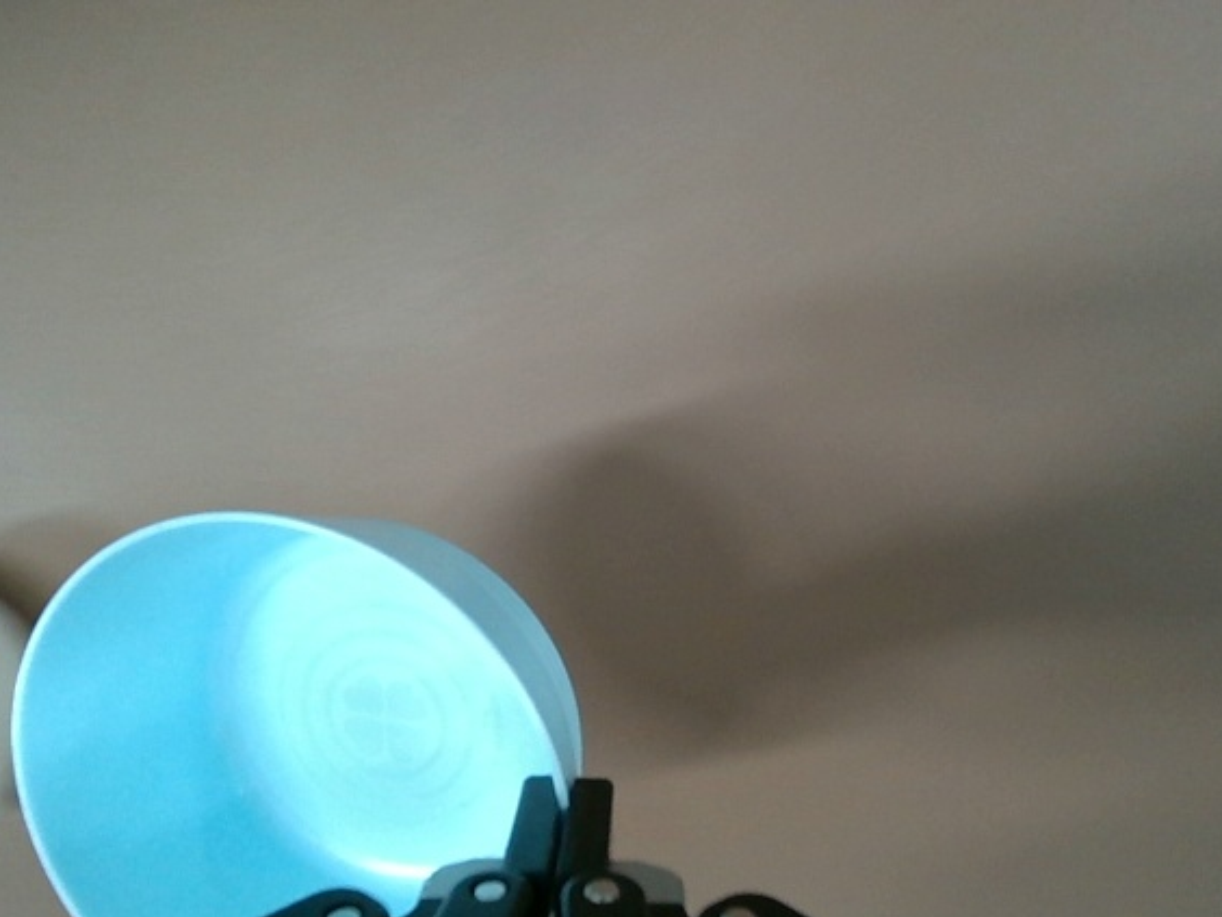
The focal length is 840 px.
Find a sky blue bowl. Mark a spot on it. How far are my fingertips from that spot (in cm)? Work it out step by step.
Where the fingertips would meet: at (572, 829), depth: about 16.4 cm
Sky blue bowl: at (271, 709), depth: about 20.5 cm
Ahead = object depth - fingertip depth = 20.5 - 16.4 = 4.1 cm
Right of the fingertips: about -7.6 cm
Down from the fingertips: about -1.4 cm
Straight-line distance = sqrt(ahead^2 + right^2 + down^2) = sqrt(4.1^2 + (-7.6)^2 + (-1.4)^2) = 8.7 cm
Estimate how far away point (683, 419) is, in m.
0.27
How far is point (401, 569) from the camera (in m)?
0.14
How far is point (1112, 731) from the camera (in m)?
0.26
